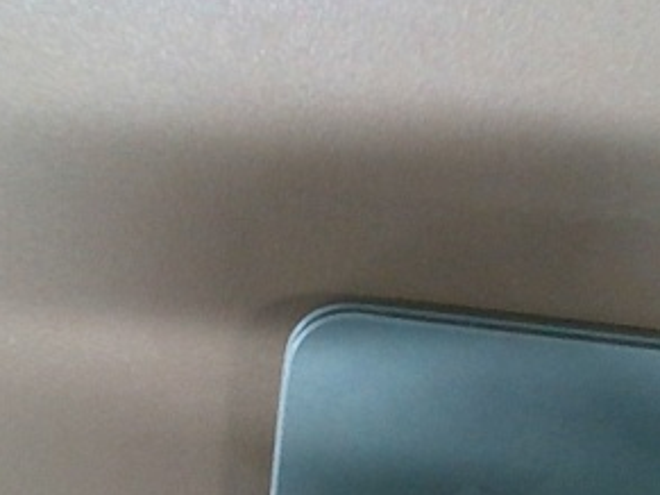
If I'm looking through this camera, how far away is pixel (538, 443)?

approx. 0.143 m

How distant is pixel (538, 443) from pixel (198, 146)?

approx. 0.073 m

what is distance of pixel (391, 280) to the camera

approx. 0.142 m

What's the camera's distance to pixel (606, 150)?

approx. 0.138 m

Please report the distance between the lens and pixel (196, 57).

approx. 0.134 m

